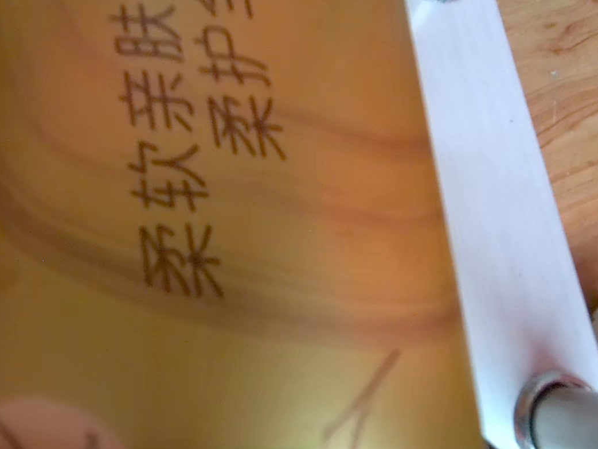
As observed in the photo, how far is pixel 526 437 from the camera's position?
13.6 cm

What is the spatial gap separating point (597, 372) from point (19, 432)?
16.6 centimetres

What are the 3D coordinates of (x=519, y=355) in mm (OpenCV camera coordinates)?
(69, 39, 141)

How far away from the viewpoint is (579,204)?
9.30 inches

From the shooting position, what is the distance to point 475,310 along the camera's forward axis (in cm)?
14.0

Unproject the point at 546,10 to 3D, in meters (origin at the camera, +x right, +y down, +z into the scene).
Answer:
(0.143, -0.119, 0.254)

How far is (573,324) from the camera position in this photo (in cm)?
14.7

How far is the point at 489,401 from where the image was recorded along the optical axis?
5.36 inches

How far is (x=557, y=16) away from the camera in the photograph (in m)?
0.255

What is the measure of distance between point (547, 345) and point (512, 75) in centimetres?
9.0

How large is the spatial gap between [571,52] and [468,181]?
0.538 feet

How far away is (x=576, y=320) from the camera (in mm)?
147

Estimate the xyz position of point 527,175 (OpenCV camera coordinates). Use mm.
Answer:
(79, -16, 153)

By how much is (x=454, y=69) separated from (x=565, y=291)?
0.081 meters

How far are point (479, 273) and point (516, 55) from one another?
0.160 metres

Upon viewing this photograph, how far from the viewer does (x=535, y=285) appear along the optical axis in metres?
0.146

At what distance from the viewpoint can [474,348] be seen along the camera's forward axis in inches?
5.40
